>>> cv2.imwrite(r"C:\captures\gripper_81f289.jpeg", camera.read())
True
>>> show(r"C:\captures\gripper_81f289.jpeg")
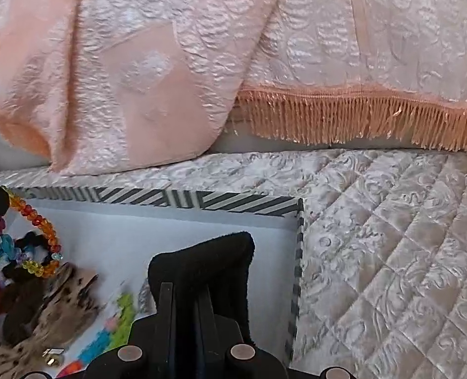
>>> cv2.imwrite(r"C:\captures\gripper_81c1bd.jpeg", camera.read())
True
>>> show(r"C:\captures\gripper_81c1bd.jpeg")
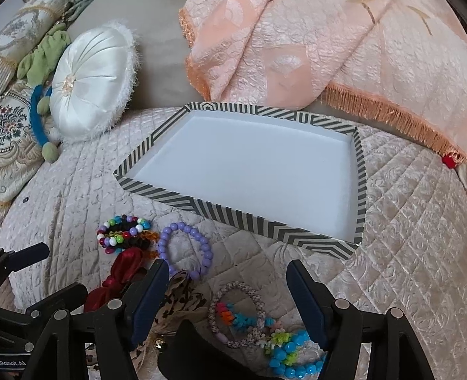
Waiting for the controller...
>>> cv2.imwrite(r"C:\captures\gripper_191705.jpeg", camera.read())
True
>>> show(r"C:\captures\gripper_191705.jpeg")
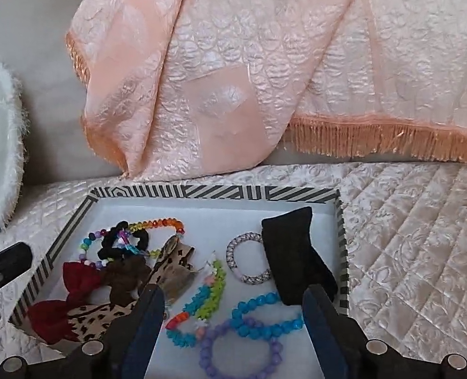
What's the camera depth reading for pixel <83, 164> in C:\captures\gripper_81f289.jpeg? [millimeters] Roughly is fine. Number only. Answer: 345
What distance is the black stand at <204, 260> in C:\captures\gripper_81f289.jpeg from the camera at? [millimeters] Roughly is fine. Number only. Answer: 125
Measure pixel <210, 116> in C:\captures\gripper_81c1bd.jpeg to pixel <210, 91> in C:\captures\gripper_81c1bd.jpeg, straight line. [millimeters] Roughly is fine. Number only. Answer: 105
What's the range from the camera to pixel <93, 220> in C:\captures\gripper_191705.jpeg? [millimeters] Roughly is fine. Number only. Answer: 379
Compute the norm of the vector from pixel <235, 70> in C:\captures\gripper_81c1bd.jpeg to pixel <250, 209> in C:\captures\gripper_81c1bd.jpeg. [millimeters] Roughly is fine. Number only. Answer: 317
